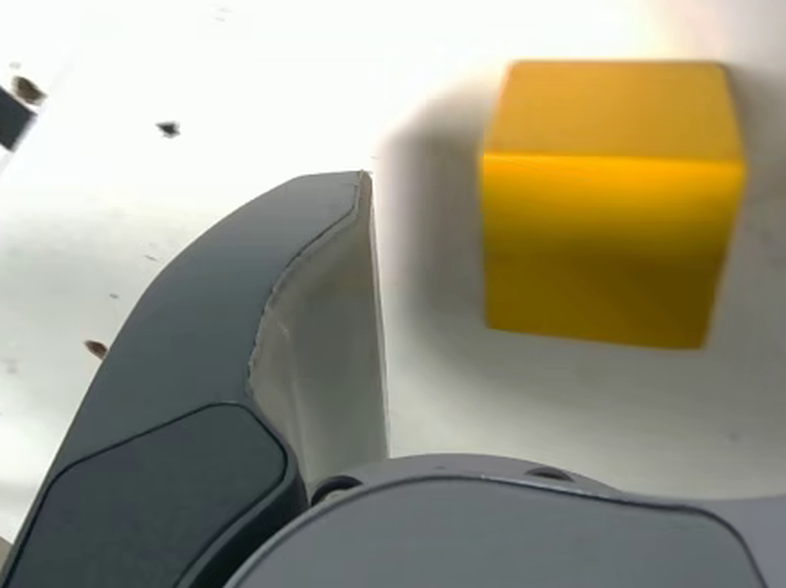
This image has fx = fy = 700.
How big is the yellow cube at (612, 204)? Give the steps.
True size ≈ 5.4 cm
Opposite edges: (612, 62), (612, 340)
Size in pixels = 340 - 62 = 278 px
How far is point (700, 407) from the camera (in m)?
0.19
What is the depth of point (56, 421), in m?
0.30
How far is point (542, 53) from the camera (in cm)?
14.3
